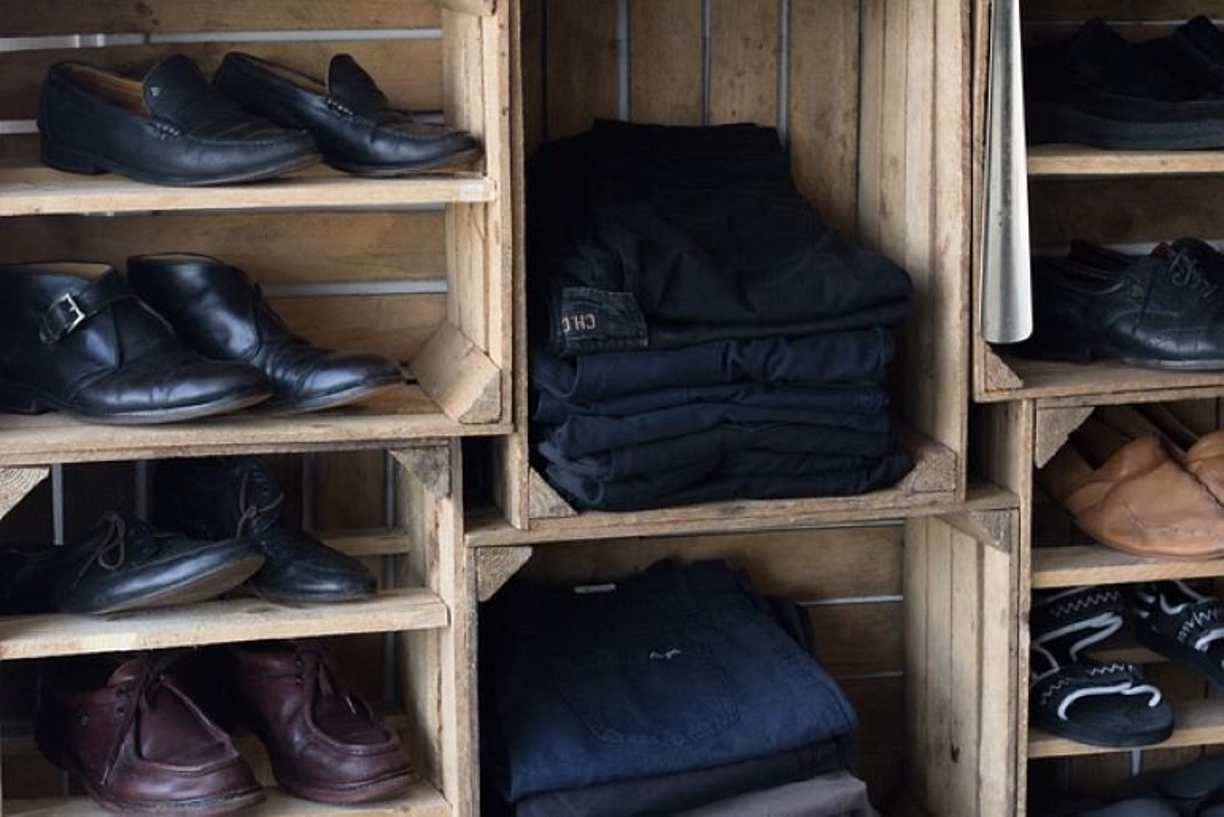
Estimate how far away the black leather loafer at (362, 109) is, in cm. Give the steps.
Opposite edges: (215, 76), (478, 147)
Real size across the line of sight ≈ 32.0 cm
Size in pixels = sqrt((478 - 215)^2 + (147 - 76)^2) = 272 px
Focal length ≈ 1960 px
Distance from the camera = focal length * real size / size in pixels = 1960 * 32.0 / 272 = 230.6 cm
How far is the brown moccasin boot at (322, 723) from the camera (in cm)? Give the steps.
Opposite edges: (284, 641), (361, 805)
Real size across the line of sight ≈ 21.8 cm
Size in pixels = sqrt((361 - 284)^2 + (805 - 641)^2) = 181 px
Distance from the camera = focal length * real size / size in pixels = 1960 * 21.8 / 181 = 236.1 cm
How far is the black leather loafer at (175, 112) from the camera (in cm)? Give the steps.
Opposite edges: (37, 133), (310, 135)
Real size across the line of sight ≈ 31.2 cm
Size in pixels = sqrt((310 - 37)^2 + (135 - 133)^2) = 273 px
Distance from the camera = focal length * real size / size in pixels = 1960 * 31.2 / 273 = 224.0 cm
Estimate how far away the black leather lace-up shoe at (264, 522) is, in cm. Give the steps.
Opposite edges: (162, 460), (363, 599)
Real size across the line of sight ≈ 29.6 cm
Size in pixels = sqrt((363 - 162)^2 + (599 - 460)^2) = 244 px
Distance from the camera = focal length * real size / size in pixels = 1960 * 29.6 / 244 = 237.8 cm
